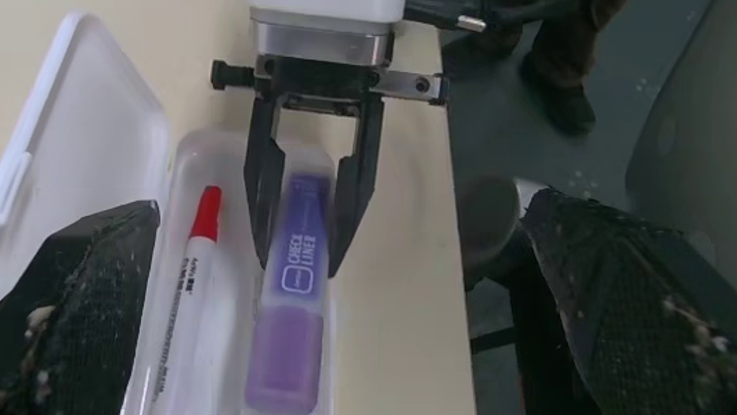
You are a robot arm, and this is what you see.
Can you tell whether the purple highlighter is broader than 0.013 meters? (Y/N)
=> Y
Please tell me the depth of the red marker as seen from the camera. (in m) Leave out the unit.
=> 0.231
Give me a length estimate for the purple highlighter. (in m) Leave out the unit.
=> 0.106
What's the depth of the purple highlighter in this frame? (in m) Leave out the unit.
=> 0.231
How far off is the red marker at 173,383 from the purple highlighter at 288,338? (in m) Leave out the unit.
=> 0.053
